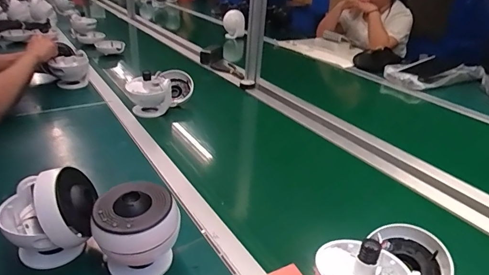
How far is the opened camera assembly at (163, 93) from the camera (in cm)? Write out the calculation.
Opposite edges: (125, 92), (192, 92)
Actual span ≈ 19.6 cm
Apparent span = 192 - 125 = 67 px
Focal length ≈ 370 px
Distance from the camera = focal length × actual span / apparent span = 370 × 19.6 / 67 = 108.2 cm
